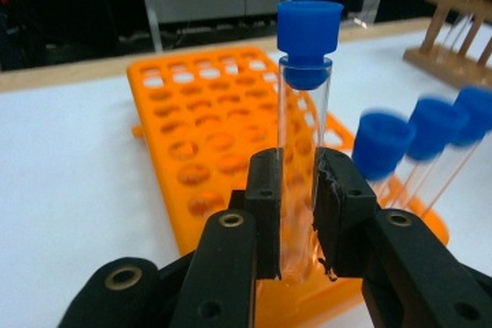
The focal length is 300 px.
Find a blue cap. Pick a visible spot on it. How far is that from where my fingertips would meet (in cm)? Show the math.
Where the fingertips would meet: at (294, 184), depth ≈ 11.4 cm
Blue cap: at (384, 135), depth ≈ 8.5 cm
Ahead = object depth - fingertip depth = 8.5 - 11.4 = -2.9 cm
Right of the fingertips ≈ 2.4 cm
Down from the fingertips ≈ -1.6 cm
Straight-line distance = √(ahead² + right² + down²) = √((-2.9)² + 2.4² + (-1.6)²) = 4.1 cm
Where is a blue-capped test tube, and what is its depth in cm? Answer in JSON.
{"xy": [439, 119], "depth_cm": 9.3}
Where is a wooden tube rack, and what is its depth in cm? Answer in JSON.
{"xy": [447, 63], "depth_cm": 37.5}
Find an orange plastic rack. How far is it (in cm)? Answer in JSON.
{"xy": [205, 92], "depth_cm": 22.7}
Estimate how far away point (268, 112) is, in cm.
21.2
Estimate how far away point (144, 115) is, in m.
0.20
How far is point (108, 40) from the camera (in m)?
1.43
